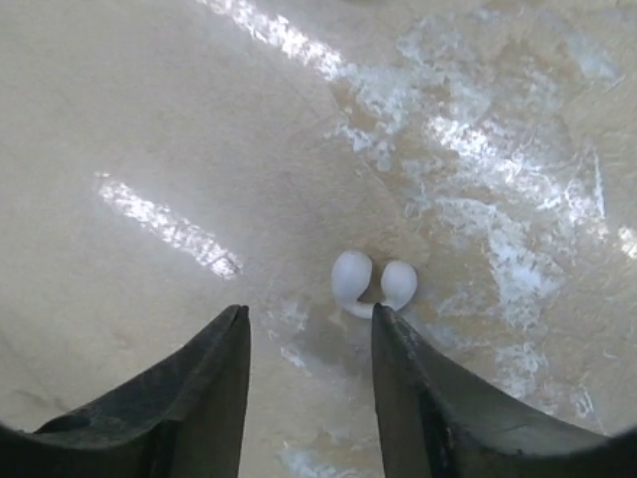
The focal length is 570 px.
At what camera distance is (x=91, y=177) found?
0.691 ft

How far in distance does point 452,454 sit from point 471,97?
146 mm

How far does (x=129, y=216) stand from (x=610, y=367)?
175 mm

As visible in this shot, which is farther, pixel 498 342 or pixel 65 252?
pixel 65 252

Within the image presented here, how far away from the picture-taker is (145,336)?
21.3 centimetres

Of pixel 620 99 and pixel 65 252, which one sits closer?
pixel 620 99

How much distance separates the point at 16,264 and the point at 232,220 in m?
0.090

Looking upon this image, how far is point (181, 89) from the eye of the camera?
0.202 m

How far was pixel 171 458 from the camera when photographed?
0.067m

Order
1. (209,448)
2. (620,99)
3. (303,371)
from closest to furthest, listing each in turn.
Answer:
(209,448), (620,99), (303,371)

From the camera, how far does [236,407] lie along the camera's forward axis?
11.8 centimetres

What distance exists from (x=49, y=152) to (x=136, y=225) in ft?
0.143

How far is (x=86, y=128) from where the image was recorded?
209 mm

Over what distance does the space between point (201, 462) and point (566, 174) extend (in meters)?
0.149

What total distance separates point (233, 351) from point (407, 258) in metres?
0.094

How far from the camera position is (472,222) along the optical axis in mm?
189

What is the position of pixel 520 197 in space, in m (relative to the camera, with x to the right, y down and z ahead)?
(0.066, -0.013, 0.186)

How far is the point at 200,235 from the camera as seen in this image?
0.675 feet

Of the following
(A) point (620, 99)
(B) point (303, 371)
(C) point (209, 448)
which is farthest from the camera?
(B) point (303, 371)

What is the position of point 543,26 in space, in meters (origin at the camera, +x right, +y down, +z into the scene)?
(0.071, -0.067, 0.180)

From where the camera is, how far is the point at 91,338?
0.217m

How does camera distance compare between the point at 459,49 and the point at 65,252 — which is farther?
the point at 65,252

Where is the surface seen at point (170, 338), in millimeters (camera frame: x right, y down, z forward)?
(-55, 37, 211)
